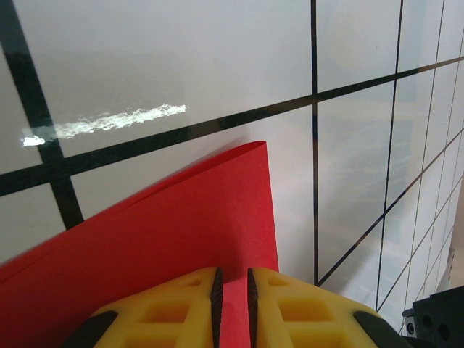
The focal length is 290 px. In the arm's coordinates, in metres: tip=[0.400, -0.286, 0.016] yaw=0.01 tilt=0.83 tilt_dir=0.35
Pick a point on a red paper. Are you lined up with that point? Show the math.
Red paper: pixel (181, 225)
Spot straight below the gripper: (227, 276)
Error right in the picture: about -0.018 m
Error up in the picture: about 0.023 m
Picture right, in the arm's axes = (cos(yaw), sin(yaw)) = (cos(0.01), sin(0.01)) = (1.000, 0.010)
Picture up, in the arm's axes = (-sin(yaw), cos(yaw)) = (-0.010, 1.000)
Move = error right * picture right + error up * picture up = -0.018 * (1.000, 0.010) + 0.023 * (-0.010, 1.000) = (-0.018, 0.023) m
Goal = tip + move = (0.400, -0.286) + (-0.018, 0.023) = (0.382, -0.263) m
Distance to move = sqrt((-0.018)^2 + 0.023^2) = 0.029 m
Lined up (within 0.02 m)? 0.029 >= 0.02, so no
